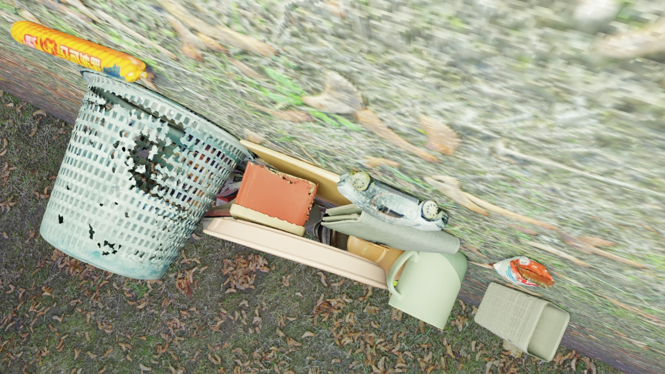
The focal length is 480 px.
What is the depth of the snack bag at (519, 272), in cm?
49.3
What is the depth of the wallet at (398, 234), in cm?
55.3
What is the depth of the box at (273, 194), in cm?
58.9
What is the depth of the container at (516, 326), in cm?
81.1
